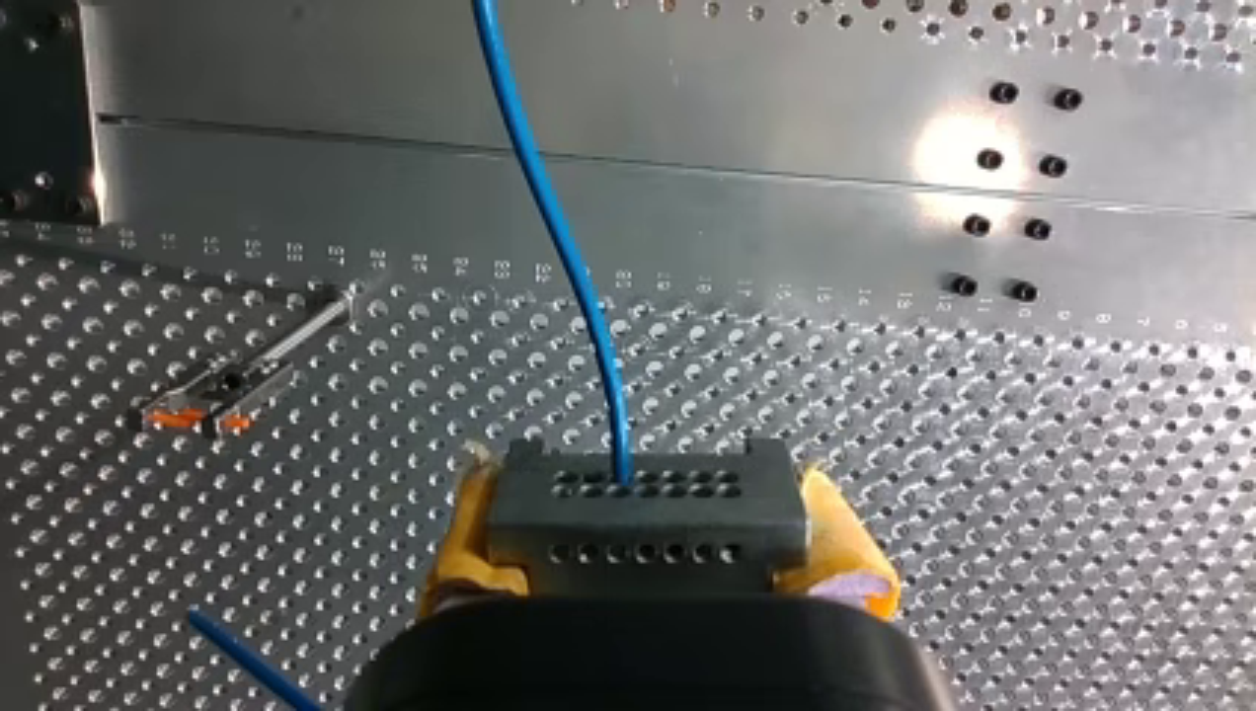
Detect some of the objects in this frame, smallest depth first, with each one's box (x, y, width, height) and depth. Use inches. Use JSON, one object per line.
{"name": "metal clamp with orange tips", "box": [127, 287, 226, 151], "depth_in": 12.8}
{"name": "black screw", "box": [65, 196, 30, 23], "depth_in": 16.4}
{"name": "black screw", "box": [0, 190, 30, 23], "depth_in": 16.5}
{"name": "black screw", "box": [1007, 281, 33, 21], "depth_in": 17.2}

